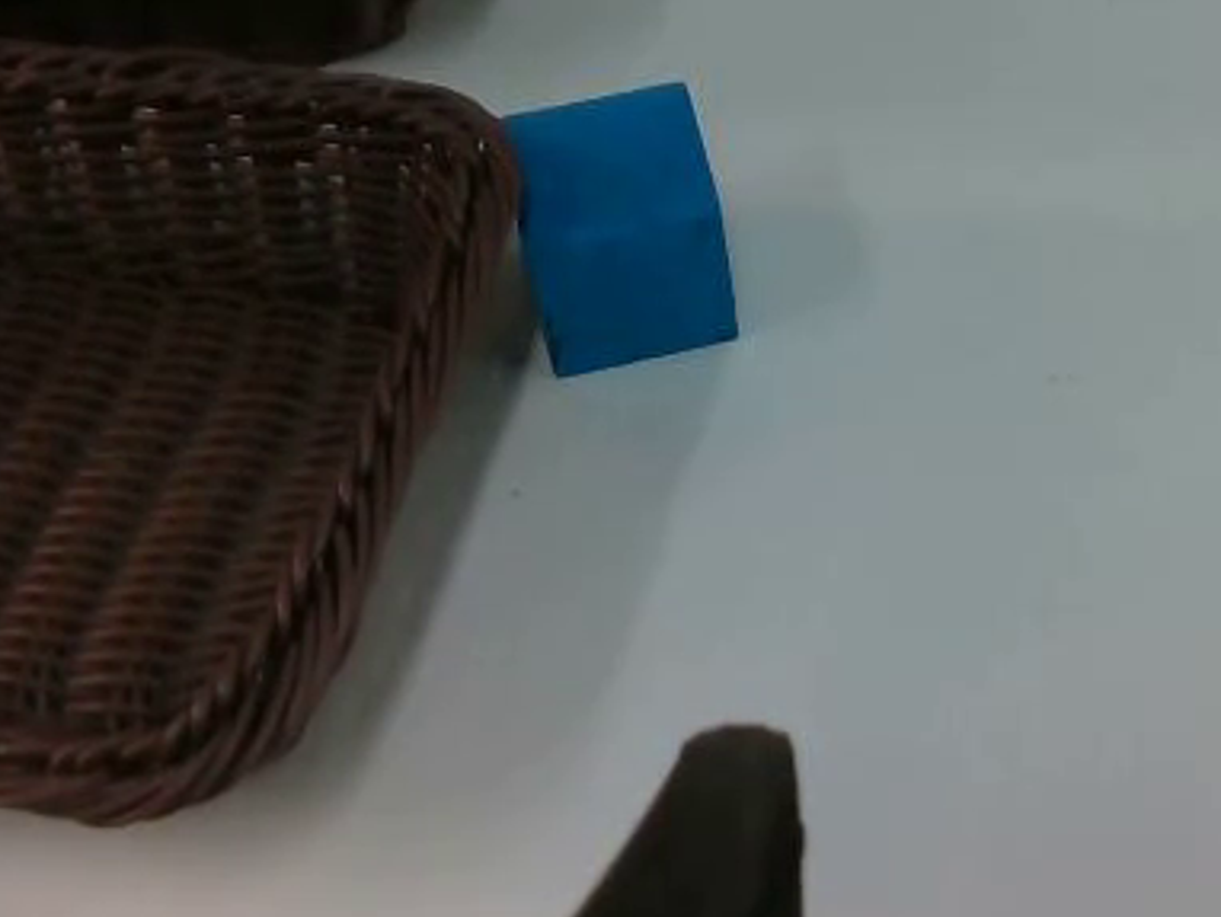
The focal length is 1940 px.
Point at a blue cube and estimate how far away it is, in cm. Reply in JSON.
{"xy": [624, 231], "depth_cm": 46.9}
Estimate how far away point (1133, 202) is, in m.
0.53
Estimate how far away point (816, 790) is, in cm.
42.4
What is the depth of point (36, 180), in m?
0.51
